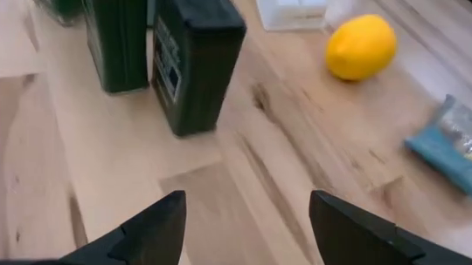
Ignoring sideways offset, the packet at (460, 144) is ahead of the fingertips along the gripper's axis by 4.2 inches.
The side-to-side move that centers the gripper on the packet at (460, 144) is 6.6 inches right.
